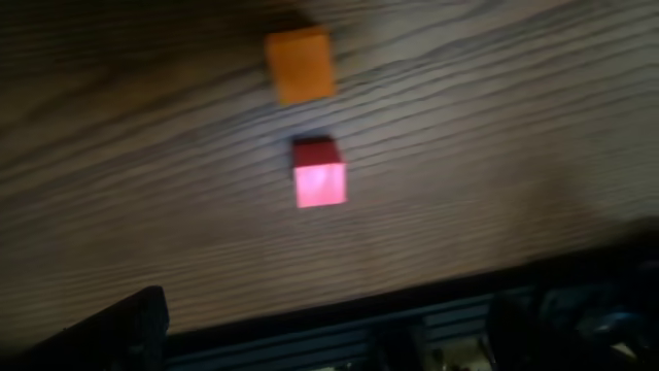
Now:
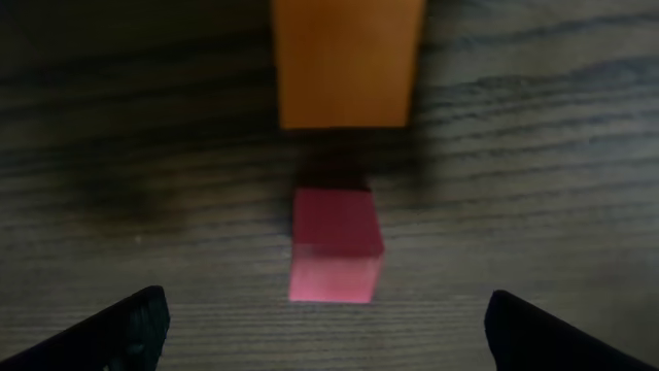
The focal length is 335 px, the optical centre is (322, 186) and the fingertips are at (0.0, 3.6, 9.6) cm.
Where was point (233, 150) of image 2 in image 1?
[254, 129]
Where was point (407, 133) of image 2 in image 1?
[345, 102]
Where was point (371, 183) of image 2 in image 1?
[334, 136]
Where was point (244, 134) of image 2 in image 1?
[259, 118]
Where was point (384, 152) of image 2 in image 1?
[336, 115]
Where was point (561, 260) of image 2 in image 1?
[469, 168]
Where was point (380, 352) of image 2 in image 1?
[373, 262]
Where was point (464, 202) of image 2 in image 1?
[393, 138]
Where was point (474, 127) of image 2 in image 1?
[382, 93]
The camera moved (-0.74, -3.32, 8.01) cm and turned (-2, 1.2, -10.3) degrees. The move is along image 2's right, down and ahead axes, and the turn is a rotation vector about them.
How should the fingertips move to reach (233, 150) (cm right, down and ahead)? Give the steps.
In image 1: (254, 129)
Lens distortion: small
Without the rotation = (254, 129) rotated by (2, -1.2, 10.3) degrees = (259, 105)
Parallax in y = 105 − 150 = -45 px
Pixels from centre = 105 − 186 = -81 px
Depth = (focal length × move down − pixels from centre × move ahead) ÷ parallax = (335 × (-3.32) − (-81) × 8.01) ÷ (-45) = (-1112.2 − (-648.81)) ÷ (-45) = -463.39 ÷ (-45) = 10.3 cm
Right of the camera = (x − centre x) × depth ÷ focal length = (233 − 322) × 10.3 ÷ 335 = -2.7 cm
Down from the camera = (y − centre y) × depth ÷ focal length = (150 − 186) × 10.3 ÷ 335 = -1.1 cm
From the fingertips = (right, down, depth) − fingertips = (-2.7, -1.1, 10.3) − (0.0, 3.6, 9.6) = (-2.7, -4.7, 0.7) cm
Would the fingertips close on that exact spot? no
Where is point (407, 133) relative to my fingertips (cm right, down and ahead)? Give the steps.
In image 1: (345, 102)
Lens distortion: small
Without the rotation = (345, 102) rotated by (2, -1.2, 10.3) degrees = (354, 95)
Parallax in x = 354 − 407 = -53 px
Pixels from centre = 354 − 322 = 32 px
Depth = (focal length × move right − pixels from centre × move ahead) ÷ parallax = (335 × (-0.74) − 32 × 8.01) ÷ (-53) = (-247.9 − 256.32) ÷ (-53) = -504.22 ÷ (-53) = 9.5 cm
Right of the camera = (x − centre x) × depth ÷ focal length = (407 − 322) × 9.5 ÷ 335 = 2.4 cm
Down from the camera = (y − centre y) × depth ÷ focal length = (133 − 186) × 9.5 ÷ 335 = -1.5 cm
From the fingertips = (right, down, depth) − fingertips = (2.4, -1.5, 9.5) − (0.0, 3.6, 9.6) = (2.4, -5.1, -0.1) cm
Would the fingertips close on that exact spot? no
